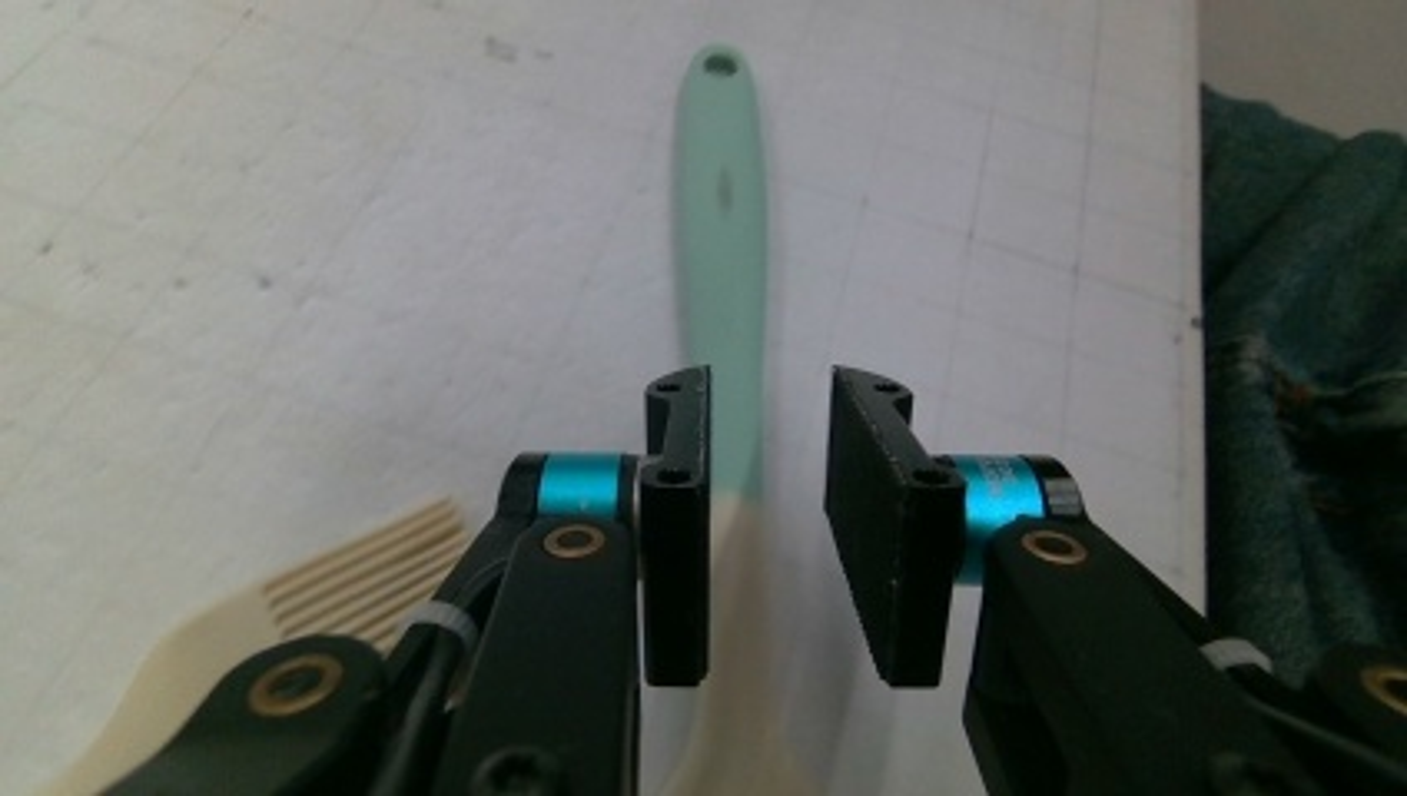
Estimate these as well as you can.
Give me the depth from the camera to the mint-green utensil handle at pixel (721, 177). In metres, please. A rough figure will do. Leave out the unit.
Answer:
0.15
